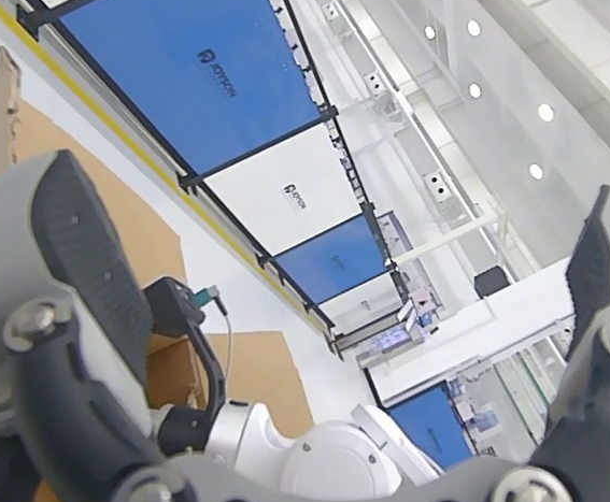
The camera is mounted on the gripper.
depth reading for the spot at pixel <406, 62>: 746 centimeters
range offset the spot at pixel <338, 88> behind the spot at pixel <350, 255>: 208 centimeters
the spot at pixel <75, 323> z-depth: 8 centimeters
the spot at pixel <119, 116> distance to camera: 298 centimeters
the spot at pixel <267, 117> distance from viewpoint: 331 centimeters
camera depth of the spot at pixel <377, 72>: 721 centimeters
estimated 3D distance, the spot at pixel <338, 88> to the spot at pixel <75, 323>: 746 centimeters
